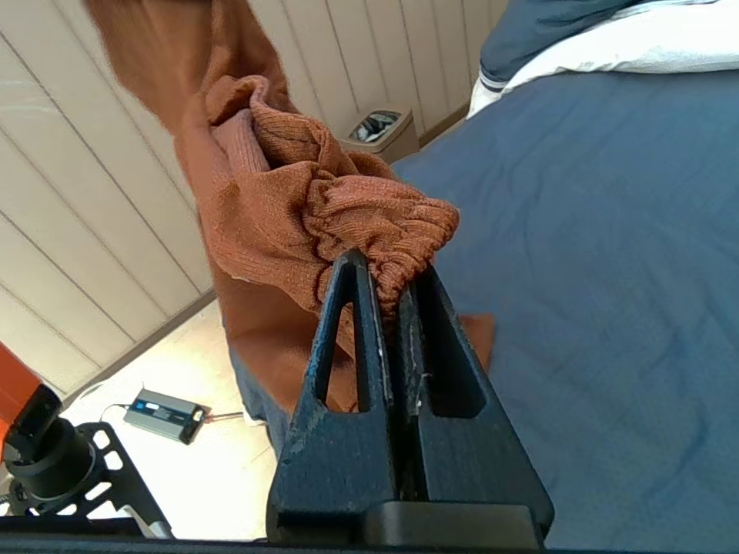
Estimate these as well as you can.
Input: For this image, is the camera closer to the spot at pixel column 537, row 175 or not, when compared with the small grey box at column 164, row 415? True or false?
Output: true
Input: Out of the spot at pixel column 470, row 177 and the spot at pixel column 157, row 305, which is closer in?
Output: spot at pixel column 470, row 177
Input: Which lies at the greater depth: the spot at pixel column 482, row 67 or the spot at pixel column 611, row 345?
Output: spot at pixel column 482, row 67
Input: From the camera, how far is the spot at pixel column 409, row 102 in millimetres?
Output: 1392
